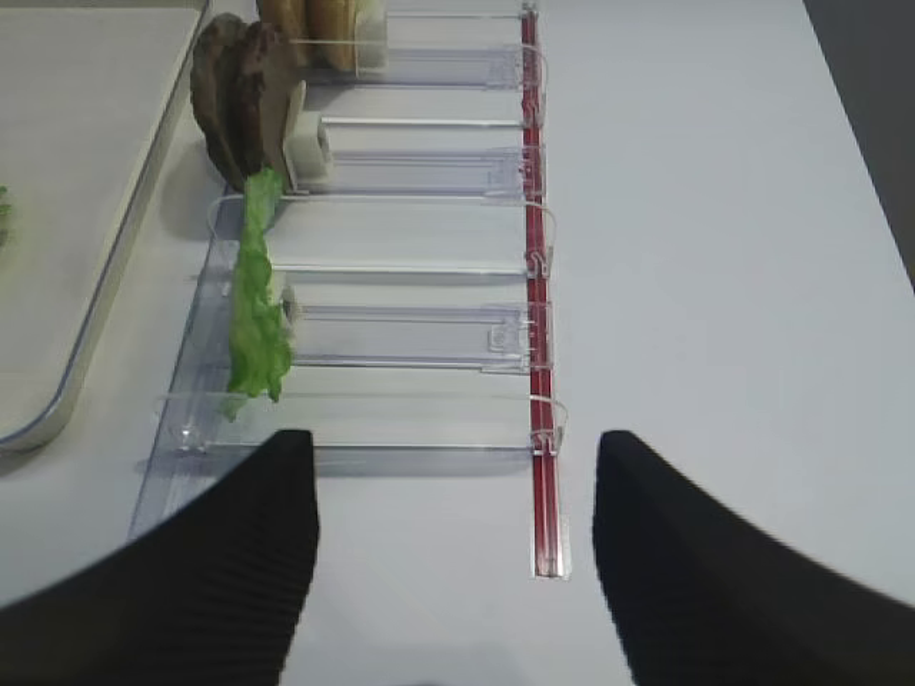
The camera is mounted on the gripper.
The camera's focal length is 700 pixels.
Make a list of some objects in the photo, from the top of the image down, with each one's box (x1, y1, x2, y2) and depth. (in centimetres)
1. clear acrylic rack: [132, 0, 568, 577]; 38.7 cm
2. white tray: [0, 0, 209, 453]; 45.9 cm
3. green lettuce leaf: [227, 166, 293, 402]; 26.9 cm

